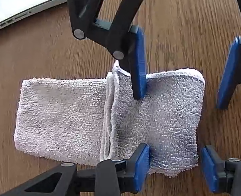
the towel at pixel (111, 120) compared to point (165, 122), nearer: Point (165, 122).
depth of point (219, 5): 7.1 in.
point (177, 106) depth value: 5.8 in.
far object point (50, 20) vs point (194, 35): Point (50, 20).
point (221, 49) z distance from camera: 6.6 in.
